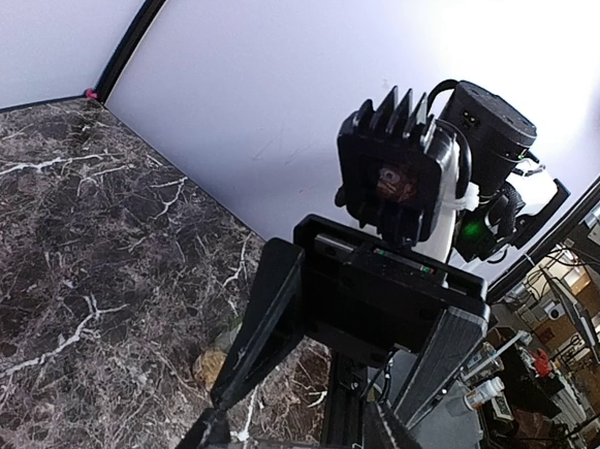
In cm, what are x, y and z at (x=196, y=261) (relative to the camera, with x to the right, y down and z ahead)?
(-15.9, 5.7, 52.9)

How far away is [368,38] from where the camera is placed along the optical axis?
61.6cm

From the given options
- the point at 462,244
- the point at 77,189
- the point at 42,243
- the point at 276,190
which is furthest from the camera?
the point at 276,190

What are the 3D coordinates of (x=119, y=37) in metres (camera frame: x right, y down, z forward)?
(-0.394, -0.416, 0.637)

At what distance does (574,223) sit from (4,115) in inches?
45.92

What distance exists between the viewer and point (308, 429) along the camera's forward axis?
422mm

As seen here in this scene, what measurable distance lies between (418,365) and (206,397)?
12.46 inches

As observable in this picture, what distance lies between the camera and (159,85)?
0.71m

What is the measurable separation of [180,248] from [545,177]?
54.0 cm

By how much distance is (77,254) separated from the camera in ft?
1.24

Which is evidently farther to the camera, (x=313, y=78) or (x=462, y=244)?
(x=313, y=78)

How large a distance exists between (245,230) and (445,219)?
534mm

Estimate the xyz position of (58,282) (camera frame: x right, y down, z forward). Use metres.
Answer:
(-0.271, 0.063, 0.331)

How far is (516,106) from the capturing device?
0.61m

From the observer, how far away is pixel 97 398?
272 millimetres

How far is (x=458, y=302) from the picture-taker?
0.14 metres

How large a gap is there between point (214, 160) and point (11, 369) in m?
0.59

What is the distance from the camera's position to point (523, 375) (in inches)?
107.84

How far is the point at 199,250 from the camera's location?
21.83 inches

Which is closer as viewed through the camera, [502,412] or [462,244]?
[462,244]

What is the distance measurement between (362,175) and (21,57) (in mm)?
620

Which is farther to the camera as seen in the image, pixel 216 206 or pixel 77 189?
pixel 216 206

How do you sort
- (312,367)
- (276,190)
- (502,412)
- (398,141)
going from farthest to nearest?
(502,412), (276,190), (312,367), (398,141)
